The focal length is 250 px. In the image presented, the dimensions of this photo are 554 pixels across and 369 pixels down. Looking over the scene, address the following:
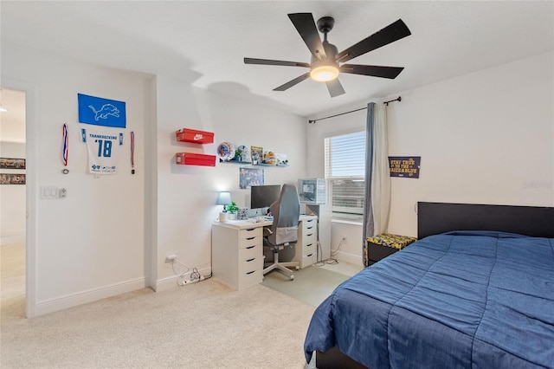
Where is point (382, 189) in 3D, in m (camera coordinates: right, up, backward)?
(1.46, -0.07, -3.44)

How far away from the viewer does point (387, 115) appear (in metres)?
3.53

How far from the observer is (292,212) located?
323cm

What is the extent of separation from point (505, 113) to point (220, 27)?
299 cm

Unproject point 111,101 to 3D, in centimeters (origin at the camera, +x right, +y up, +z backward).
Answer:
(-183, 91, -273)

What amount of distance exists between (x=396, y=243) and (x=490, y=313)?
1.86 meters

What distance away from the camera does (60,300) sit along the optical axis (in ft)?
7.93

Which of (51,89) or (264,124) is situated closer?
(51,89)

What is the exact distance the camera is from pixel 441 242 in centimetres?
241

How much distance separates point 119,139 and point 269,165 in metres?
2.04

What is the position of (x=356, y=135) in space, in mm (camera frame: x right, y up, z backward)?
(1281, 791, -4004)

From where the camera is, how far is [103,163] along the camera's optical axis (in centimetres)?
267

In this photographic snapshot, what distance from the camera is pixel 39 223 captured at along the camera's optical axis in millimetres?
2328

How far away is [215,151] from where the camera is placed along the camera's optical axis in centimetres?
338

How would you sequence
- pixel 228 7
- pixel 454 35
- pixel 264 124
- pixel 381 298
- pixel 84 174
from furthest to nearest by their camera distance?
pixel 264 124
pixel 84 174
pixel 454 35
pixel 228 7
pixel 381 298

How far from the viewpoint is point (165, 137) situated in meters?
2.95

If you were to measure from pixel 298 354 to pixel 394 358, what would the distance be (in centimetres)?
84

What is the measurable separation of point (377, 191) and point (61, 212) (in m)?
3.69

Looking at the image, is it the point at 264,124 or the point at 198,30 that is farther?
the point at 264,124

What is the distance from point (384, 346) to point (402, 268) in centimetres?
67

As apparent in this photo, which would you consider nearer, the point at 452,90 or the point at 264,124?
the point at 452,90

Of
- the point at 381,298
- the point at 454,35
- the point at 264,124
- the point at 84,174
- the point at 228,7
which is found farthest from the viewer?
the point at 264,124

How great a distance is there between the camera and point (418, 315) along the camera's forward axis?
3.77ft
